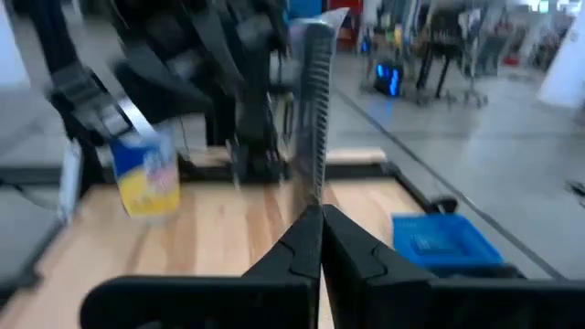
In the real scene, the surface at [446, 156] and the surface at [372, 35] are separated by 306 centimeters, point to point.
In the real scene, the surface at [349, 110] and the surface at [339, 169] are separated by 343 centimeters, point to point.
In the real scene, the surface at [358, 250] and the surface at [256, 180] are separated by 64 centimeters, point to point.
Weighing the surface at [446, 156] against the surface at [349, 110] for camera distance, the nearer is the surface at [446, 156].
